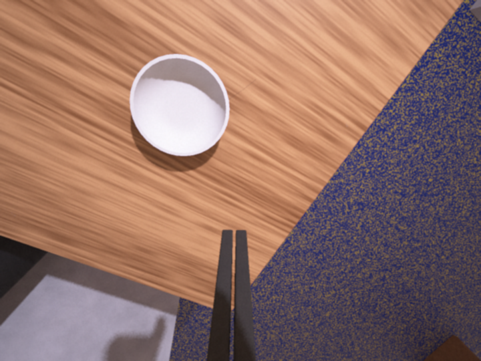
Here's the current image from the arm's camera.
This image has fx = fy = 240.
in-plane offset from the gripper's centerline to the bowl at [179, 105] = 5.7 centimetres left, 6.3 centimetres up.
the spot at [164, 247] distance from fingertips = 22.6 centimetres.
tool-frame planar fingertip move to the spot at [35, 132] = 20.3 centimetres left, 3.6 centimetres up.
